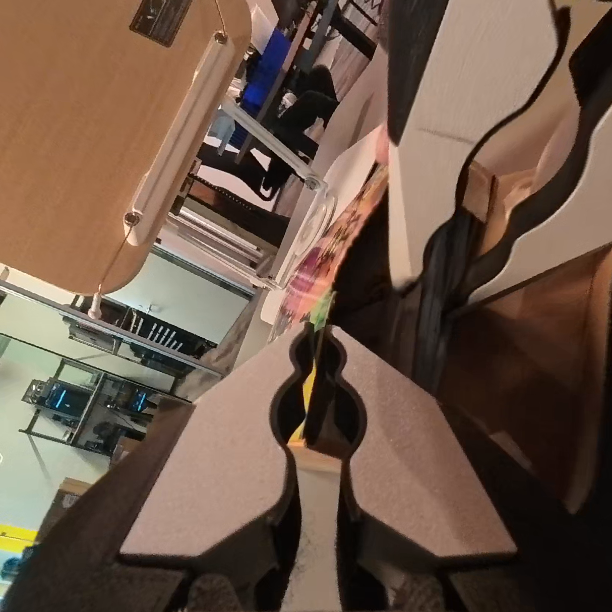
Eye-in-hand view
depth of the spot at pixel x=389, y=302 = 17.2 centimetres
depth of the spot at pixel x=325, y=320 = 14.2 centimetres
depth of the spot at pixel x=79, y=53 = 42.4 centimetres
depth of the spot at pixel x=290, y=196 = 492.6 centimetres
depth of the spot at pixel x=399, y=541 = 6.1 centimetres
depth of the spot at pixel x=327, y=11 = 244.6 centimetres
